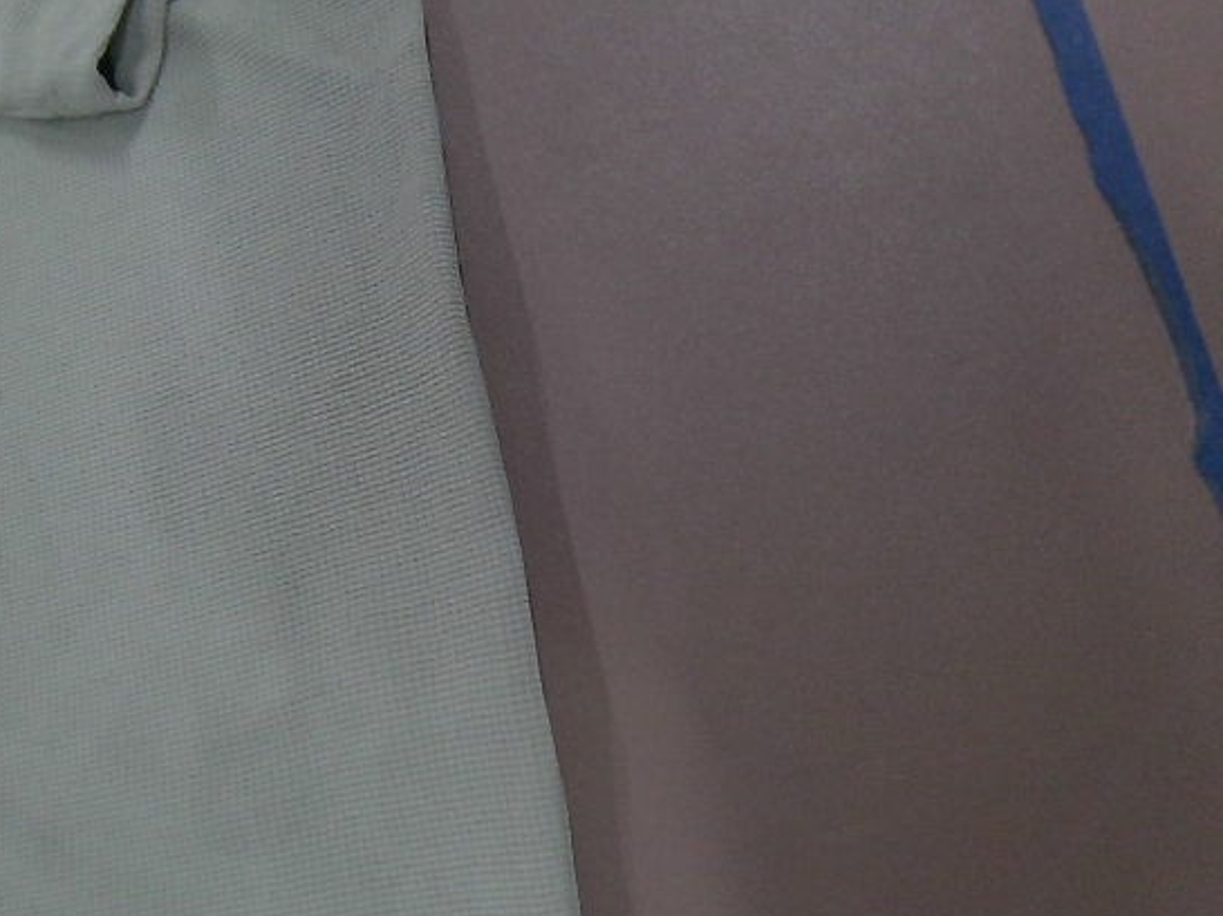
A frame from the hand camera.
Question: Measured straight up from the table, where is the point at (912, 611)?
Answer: 0.000 m

